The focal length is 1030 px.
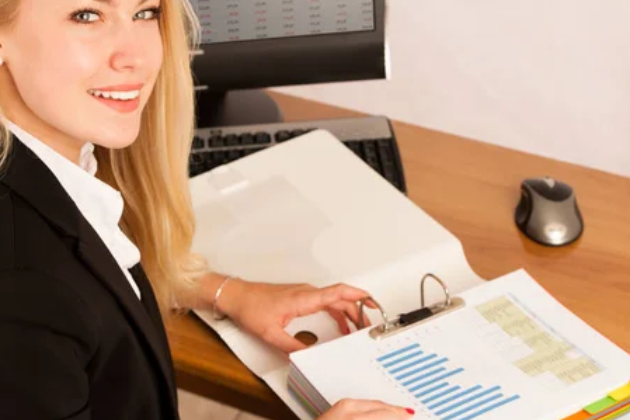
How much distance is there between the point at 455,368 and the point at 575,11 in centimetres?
117

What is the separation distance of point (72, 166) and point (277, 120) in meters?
0.55

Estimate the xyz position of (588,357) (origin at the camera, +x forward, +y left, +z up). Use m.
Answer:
(1.02, -0.27, -0.15)

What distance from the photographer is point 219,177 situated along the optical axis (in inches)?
53.6

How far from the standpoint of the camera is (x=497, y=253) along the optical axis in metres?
1.27

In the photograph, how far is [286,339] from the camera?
112 centimetres

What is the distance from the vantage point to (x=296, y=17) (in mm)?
1416

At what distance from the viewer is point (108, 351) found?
3.09 feet

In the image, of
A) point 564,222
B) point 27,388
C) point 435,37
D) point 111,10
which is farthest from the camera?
point 435,37

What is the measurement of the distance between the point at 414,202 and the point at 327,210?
14 cm

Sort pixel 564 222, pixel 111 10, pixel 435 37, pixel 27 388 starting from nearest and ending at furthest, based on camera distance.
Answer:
1. pixel 27 388
2. pixel 111 10
3. pixel 564 222
4. pixel 435 37

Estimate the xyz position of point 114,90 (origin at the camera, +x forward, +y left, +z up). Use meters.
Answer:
(1.00, 0.19, 0.12)

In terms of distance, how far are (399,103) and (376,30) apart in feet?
2.86

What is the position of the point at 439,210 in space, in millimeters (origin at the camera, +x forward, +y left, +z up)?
(1361, -166, 0)

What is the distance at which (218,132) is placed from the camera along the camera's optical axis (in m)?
1.46

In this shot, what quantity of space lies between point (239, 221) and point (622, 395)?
0.53 meters

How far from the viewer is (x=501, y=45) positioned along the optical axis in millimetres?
2104

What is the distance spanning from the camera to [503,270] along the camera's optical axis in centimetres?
124

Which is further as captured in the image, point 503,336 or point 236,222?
point 236,222

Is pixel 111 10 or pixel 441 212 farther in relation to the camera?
pixel 441 212

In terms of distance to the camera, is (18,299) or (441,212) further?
(441,212)

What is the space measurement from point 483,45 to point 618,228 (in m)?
0.89

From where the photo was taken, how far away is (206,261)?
1.25 metres
